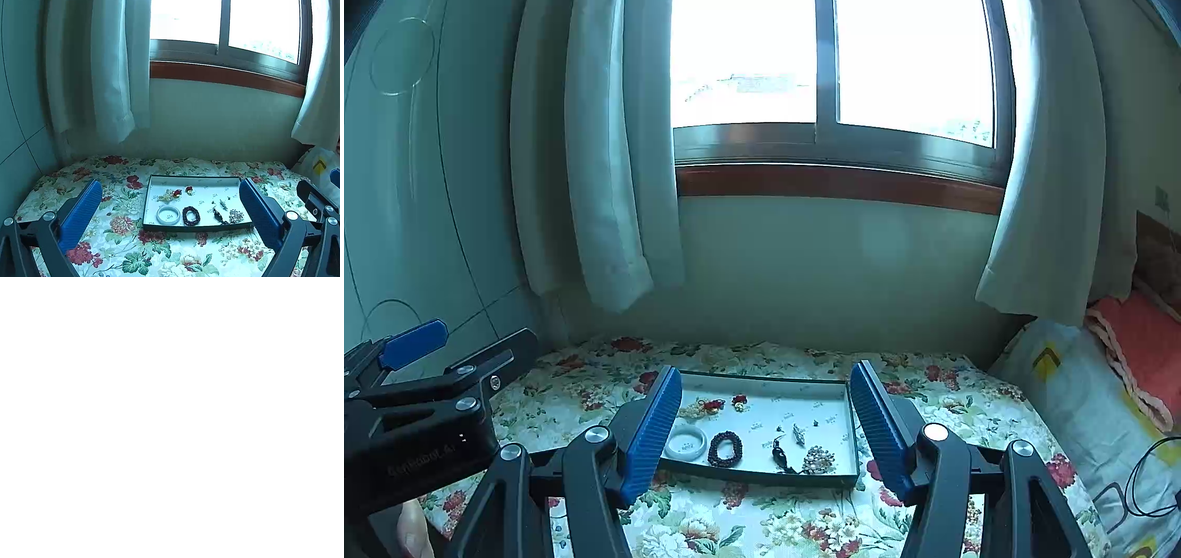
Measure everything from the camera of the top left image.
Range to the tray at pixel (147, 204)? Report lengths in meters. about 0.483 meters
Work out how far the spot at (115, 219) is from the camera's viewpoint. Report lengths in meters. about 0.433 meters
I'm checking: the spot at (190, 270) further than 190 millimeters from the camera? yes
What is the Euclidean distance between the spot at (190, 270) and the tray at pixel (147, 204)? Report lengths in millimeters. about 239 millimeters
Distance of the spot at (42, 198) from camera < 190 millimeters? no
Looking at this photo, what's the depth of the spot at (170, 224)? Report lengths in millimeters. about 433 millimeters
